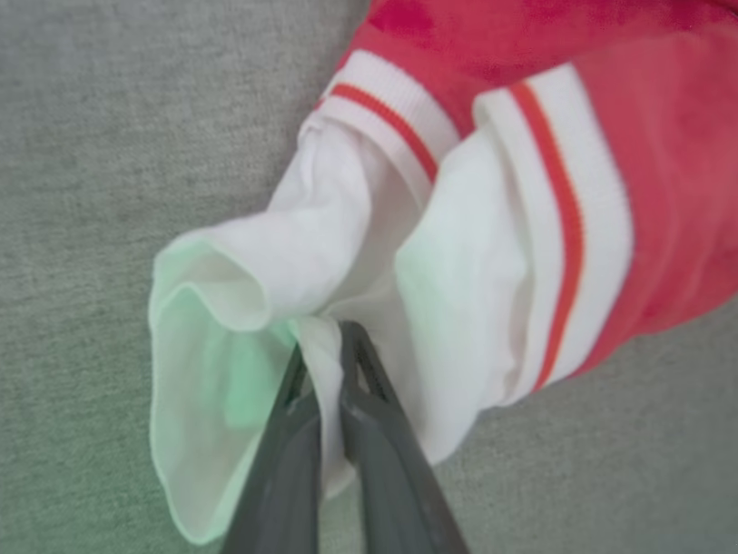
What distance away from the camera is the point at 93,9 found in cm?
10.2

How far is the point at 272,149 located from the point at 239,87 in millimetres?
18

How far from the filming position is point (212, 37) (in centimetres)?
10.9

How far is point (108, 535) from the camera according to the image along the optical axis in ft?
0.327

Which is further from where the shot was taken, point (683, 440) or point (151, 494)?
point (683, 440)

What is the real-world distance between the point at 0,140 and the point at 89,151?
19 mm

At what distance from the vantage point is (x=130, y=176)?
3.97 inches

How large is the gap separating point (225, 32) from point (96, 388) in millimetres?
93

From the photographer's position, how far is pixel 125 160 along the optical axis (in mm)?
101

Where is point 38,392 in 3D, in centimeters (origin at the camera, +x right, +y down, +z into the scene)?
(-7.4, 2.6, 9.4)

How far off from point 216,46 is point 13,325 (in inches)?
3.22

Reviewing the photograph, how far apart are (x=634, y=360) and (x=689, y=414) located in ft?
0.100

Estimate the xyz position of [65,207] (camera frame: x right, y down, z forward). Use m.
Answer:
(-0.069, -0.016, 0.097)

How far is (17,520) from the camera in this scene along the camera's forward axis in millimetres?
93

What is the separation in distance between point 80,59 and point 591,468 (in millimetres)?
180

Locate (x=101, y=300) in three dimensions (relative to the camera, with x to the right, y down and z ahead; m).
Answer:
(-0.061, 0.005, 0.098)

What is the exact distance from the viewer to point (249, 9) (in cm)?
11.2

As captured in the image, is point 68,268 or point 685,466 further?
point 685,466

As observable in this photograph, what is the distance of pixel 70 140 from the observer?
3.85 inches

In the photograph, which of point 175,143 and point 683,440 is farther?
point 683,440

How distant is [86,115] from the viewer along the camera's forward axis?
0.099m
